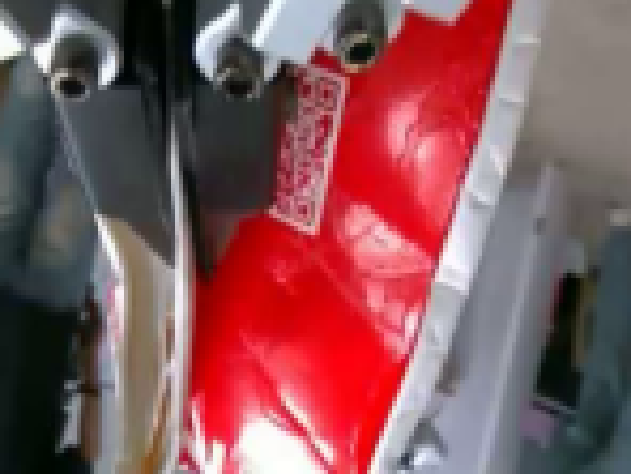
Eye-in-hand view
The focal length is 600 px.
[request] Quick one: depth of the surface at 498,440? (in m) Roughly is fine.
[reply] 2.0 m
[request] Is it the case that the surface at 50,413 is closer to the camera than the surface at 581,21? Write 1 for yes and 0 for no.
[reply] 0
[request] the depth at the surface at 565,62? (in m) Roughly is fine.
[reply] 1.3 m
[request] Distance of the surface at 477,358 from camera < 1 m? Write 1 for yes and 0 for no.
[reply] 0
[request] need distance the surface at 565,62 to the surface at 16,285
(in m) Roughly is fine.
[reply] 1.3 m
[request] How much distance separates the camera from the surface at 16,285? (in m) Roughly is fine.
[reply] 1.4 m
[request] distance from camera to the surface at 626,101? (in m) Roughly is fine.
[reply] 1.4 m
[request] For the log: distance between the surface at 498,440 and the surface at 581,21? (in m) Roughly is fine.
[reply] 1.2 m
